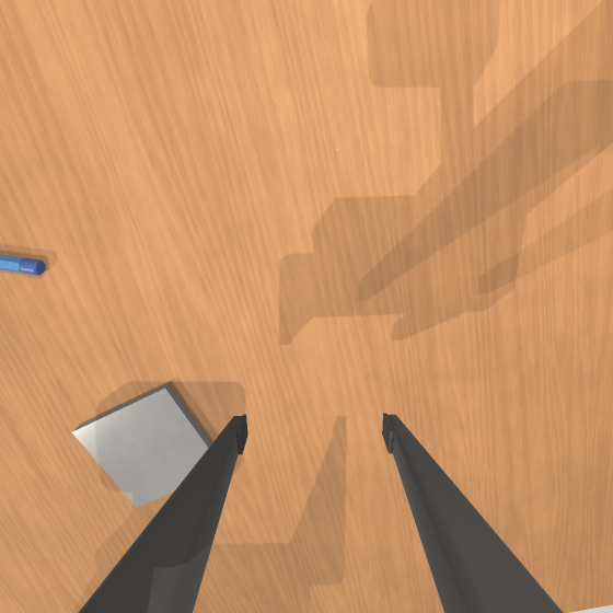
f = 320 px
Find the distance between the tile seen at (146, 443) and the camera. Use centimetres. Roughly 23.5cm.
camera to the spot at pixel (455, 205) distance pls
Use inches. I'd estimate 7.8in.
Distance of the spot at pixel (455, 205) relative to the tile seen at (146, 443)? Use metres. approx 0.266m
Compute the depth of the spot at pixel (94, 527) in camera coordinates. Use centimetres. 26.7cm.
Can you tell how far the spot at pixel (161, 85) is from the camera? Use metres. It's 0.175m away.
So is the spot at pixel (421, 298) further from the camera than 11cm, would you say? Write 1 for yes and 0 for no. 1
